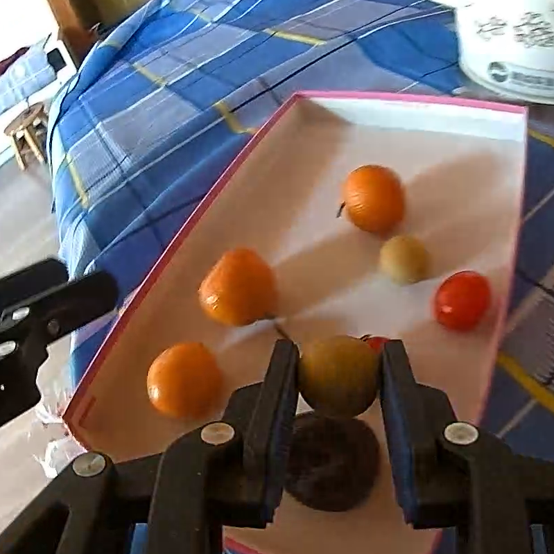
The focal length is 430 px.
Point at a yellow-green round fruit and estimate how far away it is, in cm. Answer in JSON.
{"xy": [338, 376], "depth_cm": 10.9}
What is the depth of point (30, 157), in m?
1.636
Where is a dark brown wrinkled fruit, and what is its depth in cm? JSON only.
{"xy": [331, 462], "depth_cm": 15.1}
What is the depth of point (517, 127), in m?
0.276
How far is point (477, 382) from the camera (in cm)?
18.1
